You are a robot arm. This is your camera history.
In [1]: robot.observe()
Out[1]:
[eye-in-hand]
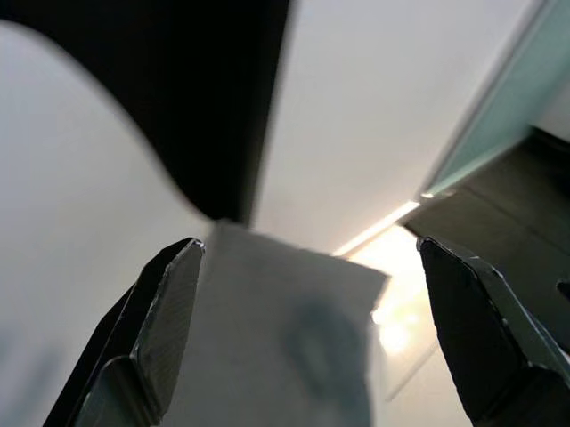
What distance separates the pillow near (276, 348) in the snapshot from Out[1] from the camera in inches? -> 16.6 inches.
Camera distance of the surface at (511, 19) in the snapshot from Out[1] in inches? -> 35.1 inches.
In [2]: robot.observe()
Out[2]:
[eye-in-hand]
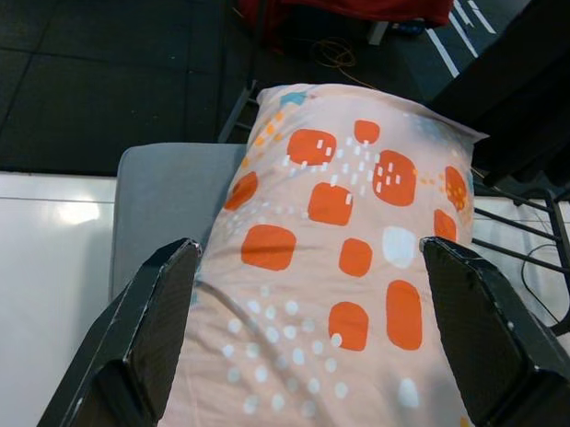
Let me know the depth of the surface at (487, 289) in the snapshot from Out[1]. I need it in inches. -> 3.1 inches.
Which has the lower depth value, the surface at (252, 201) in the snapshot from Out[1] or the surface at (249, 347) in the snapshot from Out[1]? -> The surface at (249, 347) in the snapshot from Out[1].
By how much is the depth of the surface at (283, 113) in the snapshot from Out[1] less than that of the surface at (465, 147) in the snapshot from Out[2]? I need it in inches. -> 4.2 inches.
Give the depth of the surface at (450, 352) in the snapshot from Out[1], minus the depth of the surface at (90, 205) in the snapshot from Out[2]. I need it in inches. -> -36.3 inches.
